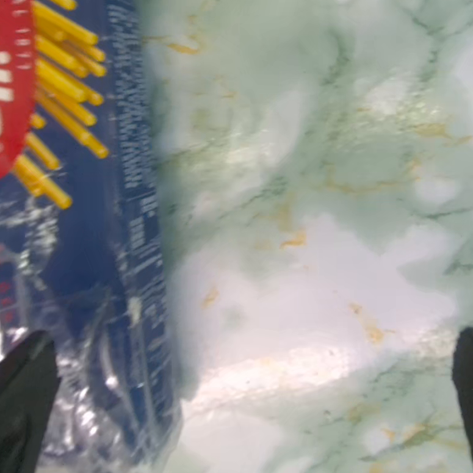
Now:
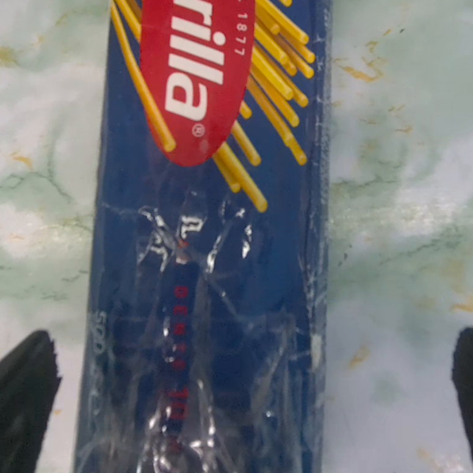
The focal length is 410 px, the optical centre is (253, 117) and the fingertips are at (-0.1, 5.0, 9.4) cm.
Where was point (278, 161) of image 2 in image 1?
[77, 160]
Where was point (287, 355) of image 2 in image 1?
[105, 320]
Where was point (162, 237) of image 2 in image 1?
out of view
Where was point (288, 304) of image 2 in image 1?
[102, 279]
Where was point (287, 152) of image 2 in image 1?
[86, 150]
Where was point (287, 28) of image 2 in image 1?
[73, 33]
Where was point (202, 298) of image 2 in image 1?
[22, 289]
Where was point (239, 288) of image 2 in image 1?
[54, 275]
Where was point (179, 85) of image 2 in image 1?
out of view
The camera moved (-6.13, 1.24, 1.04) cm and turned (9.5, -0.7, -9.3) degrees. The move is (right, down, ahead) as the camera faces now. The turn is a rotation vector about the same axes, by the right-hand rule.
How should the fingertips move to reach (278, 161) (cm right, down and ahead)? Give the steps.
Match in image 1: (77, 160)
Lens distortion: small
With the camera's turn undone = (77, 160) rotated by (-9.5, 0.7, 9.3) degrees = (68, 200)
Disparity in x = 68 - 278 = -210 px
Pixels from centre = 68 - 253 = -185 px
Depth = (focal length * move right - pixels from centre * move ahead) / disparity = (410 * (-6.13) - (-185) * 1.04) / (-210) = (-2513.3 - (-192.4)) / (-210) = -2320.9 / (-210) = 11.1 cm
Right of the camera = (x - centre x) * depth / focal length = (278 - 253) * 11.1 / 410 = 0.7 cm
Down from the camera = (y - centre y) * depth / focal length = (161 - 117) * 11.1 / 410 = 1.2 cm
Offset = (right, down, depth) - fingertips = (0.7, 1.2, 11.1) - (-0.1, 5.0, 9.4) = (0.8, -3.8, 1.7) cm
Between the fingers? no
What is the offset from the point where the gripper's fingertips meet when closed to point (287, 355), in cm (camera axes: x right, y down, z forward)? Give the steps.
Match in image 1: (105, 320)
Lens distortion: small
With the camera's turn undone = (105, 320) rotated by (-9.5, 0.7, 9.3) degrees = (57, 381)
Disparity in x = 57 - 287 = -230 px
Pixels from centre = 57 - 253 = -196 px
Depth = (focal length * move right - pixels from centre * move ahead) / disparity = (410 * (-6.13) - (-196) * 1.04) / (-230) = (-2513.3 - (-203.84)) / (-230) = -2309.46 / (-230) = 10.0 cm
Right of the camera ≈ 0.8 cm
Down from the camera ≈ 5.5 cm
Offset = (right, down, depth) - fingertips = (0.8, 5.5, 10.0) - (-0.1, 5.0, 9.4) = (0.9, 0.5, 0.6) cm
Between the fingers? yes
